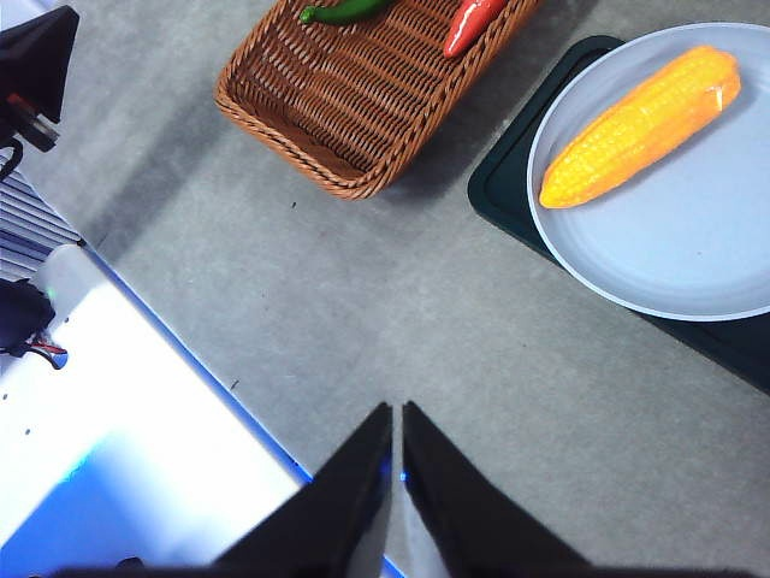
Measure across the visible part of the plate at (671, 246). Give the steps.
Real span ≈ 18.5 cm
Opposite edges: (648, 35), (648, 313)
Span in the image = 313 − 35 = 278 px
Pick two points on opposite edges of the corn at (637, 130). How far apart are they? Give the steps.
Real span ≈ 4.3 cm
Opposite edges: (617, 103), (659, 159)
Span in the image = √((659 − 617)² + (159 − 103)²) = 70 px
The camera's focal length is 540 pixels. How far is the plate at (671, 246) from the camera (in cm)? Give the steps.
Depth = focal length × real span ÷ span in the image = 540 × 18.5 ÷ 278 = 35.9 cm
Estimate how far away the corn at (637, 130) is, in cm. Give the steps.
Depth = focal length × real span ÷ span in the image = 540 × 4.3 ÷ 70 = 33.2 cm
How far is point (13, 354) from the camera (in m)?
0.50
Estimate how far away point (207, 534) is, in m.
0.40
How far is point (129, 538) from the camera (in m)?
0.42
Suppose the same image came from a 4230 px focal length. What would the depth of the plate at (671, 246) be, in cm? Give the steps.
Depth = focal length × real span ÷ span in the image = 4230 × 18.5 ÷ 278 = 281.5 cm
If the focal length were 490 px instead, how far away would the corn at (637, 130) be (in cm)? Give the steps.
Depth = focal length × real span ÷ span in the image = 490 × 4.3 ÷ 70 = 30.1 cm
